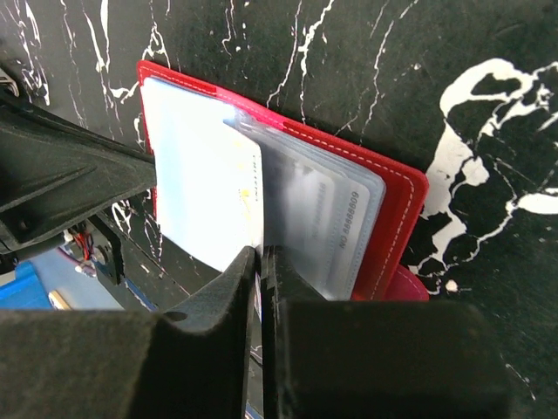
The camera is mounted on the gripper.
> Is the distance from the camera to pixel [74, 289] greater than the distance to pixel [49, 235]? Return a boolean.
true
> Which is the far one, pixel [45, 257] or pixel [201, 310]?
pixel [45, 257]
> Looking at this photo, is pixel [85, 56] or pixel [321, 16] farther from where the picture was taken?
pixel [85, 56]
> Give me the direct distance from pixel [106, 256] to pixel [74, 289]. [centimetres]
23.6
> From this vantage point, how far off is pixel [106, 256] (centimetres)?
33.7
